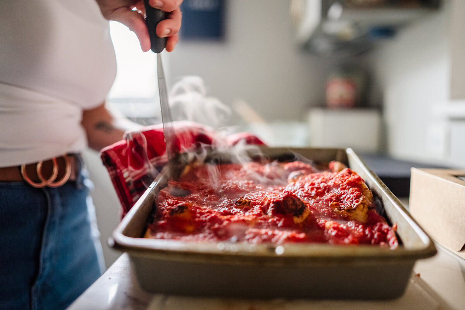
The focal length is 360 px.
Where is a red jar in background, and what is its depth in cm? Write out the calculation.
Position in the image: (345, 88)
Endpoints: (330, 107), (360, 69)
Apparent size = √((360 − 330)² + (107 − 69)²) = 48 px
Actual size ≈ 19.2 cm
Distance from the camera = focal length × actual size ÷ apparent size = 360 × 19.2 ÷ 48 = 144.0 cm
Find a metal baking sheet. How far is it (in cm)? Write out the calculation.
Position in the image: (277, 259)
Endpoints: (114, 247), (435, 249)
Apparent size = √((435 − 114)² + (249 − 247)²) = 321 px
Actual size ≈ 26.7 cm
Distance from the camera = focal length × actual size ÷ apparent size = 360 × 26.7 ÷ 321 = 29.9 cm
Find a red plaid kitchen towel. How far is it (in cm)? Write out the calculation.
Position in the image: (153, 156)
Endpoints: (109, 174), (246, 132)
Apparent size = √((246 − 109)² + (174 − 132)²) = 143 px
Actual size ≈ 21.0 cm
Distance from the camera = focal length × actual size ÷ apparent size = 360 × 21.0 ÷ 143 = 52.9 cm
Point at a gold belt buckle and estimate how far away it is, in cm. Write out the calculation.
Position in the image: (52, 177)
Endpoints: (23, 178), (70, 170)
Apparent size = √((70 − 23)² + (178 − 170)²) = 48 px
Actual size ≈ 7.2 cm
Distance from the camera = focal length × actual size ÷ apparent size = 360 × 7.2 ÷ 48 = 54.0 cm
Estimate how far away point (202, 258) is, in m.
0.279
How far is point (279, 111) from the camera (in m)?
1.606
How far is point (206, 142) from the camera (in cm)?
63.8
